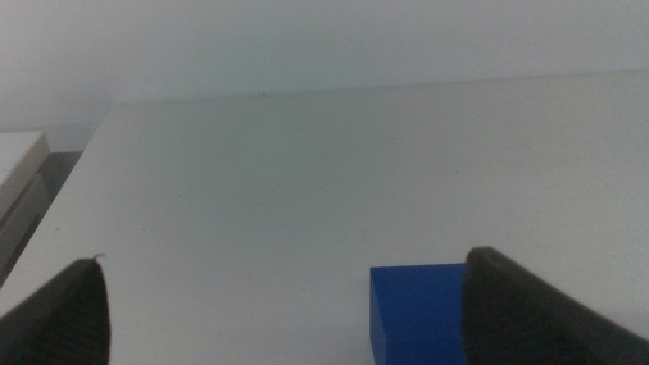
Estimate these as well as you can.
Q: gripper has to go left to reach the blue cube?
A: No.
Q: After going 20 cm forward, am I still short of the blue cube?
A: No.
